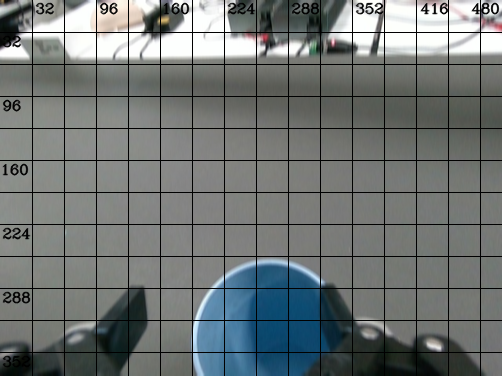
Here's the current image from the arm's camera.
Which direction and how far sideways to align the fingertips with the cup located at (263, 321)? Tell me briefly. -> Roughly 1.8 centimetres right.
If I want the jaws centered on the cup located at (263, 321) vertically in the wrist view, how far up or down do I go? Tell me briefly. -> 3.4 centimetres down.
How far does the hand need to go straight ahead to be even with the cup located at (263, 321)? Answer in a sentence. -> The cup located at (263, 321) is 4.6 centimetres ahead.
